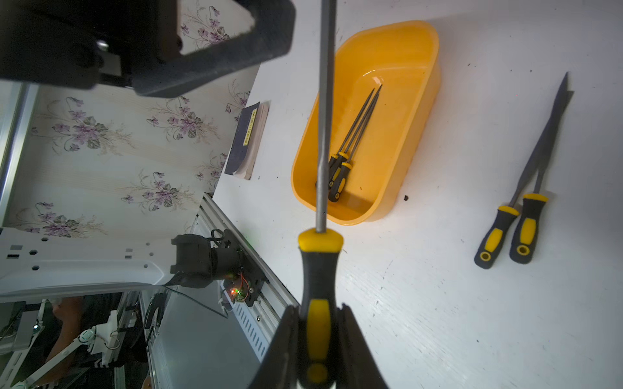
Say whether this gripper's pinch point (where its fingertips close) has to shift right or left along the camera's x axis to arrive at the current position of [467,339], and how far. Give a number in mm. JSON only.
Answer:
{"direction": "right", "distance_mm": 155}

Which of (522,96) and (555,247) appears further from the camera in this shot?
(522,96)

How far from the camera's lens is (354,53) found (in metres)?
0.344

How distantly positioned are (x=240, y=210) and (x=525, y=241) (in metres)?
0.501

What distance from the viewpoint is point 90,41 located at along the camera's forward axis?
0.274 feet

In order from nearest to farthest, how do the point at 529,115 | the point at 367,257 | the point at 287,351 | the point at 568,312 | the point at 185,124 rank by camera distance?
the point at 287,351 < the point at 568,312 < the point at 529,115 < the point at 367,257 < the point at 185,124

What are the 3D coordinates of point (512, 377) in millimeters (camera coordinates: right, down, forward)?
(179, 153, 194)

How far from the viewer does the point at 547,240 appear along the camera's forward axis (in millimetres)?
196

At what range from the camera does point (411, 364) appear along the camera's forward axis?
24.6 centimetres

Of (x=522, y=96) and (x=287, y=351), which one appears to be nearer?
(x=287, y=351)

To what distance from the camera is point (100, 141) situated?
508mm

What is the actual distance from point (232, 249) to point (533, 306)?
0.471 m

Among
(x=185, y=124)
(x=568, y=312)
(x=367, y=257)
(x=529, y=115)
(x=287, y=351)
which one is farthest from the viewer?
(x=185, y=124)

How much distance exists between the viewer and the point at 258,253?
45.9 cm

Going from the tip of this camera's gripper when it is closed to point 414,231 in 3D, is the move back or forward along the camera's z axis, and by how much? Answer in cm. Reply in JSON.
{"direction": "forward", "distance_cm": 17.5}

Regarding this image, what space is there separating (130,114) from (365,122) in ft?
1.834

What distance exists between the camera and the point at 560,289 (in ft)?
0.610

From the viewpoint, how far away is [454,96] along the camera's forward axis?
0.269m

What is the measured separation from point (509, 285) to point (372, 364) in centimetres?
22.4

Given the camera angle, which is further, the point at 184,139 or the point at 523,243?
the point at 184,139

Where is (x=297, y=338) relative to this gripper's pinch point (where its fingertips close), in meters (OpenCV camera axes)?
(-0.006, 0.000, -0.013)

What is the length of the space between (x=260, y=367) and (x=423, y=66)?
35.6cm

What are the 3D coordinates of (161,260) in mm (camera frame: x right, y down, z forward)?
(-252, 105, 367)

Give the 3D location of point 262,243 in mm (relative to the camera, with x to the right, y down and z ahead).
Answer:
(-103, 98, 457)

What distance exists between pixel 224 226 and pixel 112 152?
1.012 feet

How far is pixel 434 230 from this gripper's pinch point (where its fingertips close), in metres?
0.215

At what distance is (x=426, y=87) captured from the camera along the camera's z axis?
233mm
